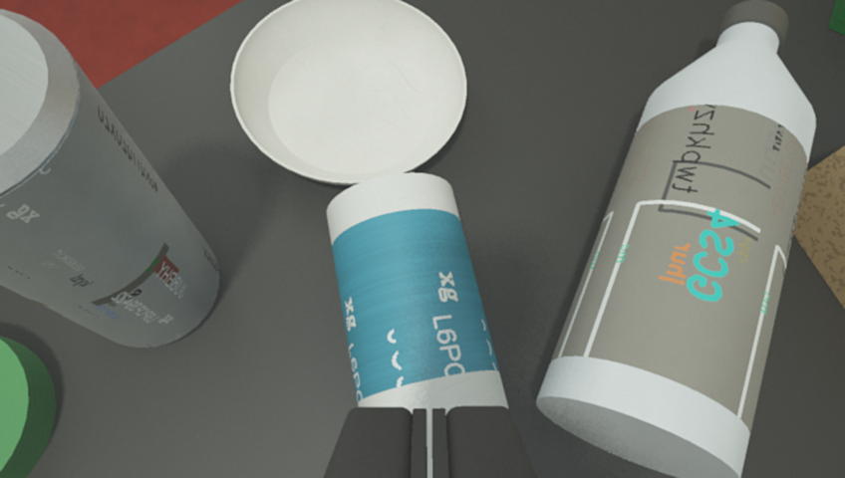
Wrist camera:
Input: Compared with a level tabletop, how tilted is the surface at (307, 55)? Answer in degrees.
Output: 0
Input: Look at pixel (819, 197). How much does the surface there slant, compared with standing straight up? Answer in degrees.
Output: 0
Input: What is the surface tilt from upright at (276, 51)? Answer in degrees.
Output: 45
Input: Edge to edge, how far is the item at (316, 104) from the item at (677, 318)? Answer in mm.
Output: 75
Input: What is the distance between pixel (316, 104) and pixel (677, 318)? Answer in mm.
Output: 188
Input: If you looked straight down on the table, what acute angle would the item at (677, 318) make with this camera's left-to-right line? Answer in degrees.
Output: 65
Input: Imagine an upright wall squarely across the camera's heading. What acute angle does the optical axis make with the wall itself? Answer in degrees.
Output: 23
